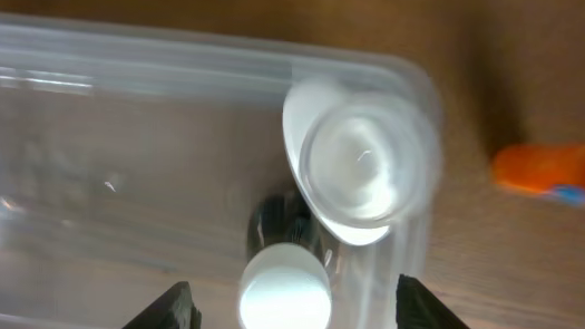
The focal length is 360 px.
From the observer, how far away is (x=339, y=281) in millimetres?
229

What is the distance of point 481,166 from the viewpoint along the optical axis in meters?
0.22

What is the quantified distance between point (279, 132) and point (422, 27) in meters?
0.11

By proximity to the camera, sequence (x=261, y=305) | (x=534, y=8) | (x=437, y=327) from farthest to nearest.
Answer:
(x=534, y=8) > (x=261, y=305) > (x=437, y=327)

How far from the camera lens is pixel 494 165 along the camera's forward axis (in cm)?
22.4

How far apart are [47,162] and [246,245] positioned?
0.14m

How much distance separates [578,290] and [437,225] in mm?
96

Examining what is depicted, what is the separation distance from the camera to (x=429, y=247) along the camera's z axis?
22.7cm

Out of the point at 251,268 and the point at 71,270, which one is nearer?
the point at 251,268

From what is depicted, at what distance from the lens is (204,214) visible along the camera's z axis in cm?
22.9

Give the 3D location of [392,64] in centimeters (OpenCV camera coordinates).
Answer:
(6.1, -6.1, 22.3)

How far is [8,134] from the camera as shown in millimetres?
229

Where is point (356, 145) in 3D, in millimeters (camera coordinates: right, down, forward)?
(22, -6, 125)

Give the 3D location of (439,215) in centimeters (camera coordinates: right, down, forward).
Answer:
(9.1, 3.2, 22.6)

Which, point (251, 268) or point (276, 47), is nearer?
point (251, 268)

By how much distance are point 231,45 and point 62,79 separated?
0.366 feet

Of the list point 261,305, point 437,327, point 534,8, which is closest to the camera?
point 437,327

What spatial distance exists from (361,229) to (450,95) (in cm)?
13.6

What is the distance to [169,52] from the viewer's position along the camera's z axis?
22.5cm

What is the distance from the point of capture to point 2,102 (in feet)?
0.75

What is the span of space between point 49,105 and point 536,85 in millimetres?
304

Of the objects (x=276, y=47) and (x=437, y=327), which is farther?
(x=276, y=47)

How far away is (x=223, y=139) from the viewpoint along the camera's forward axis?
226 millimetres
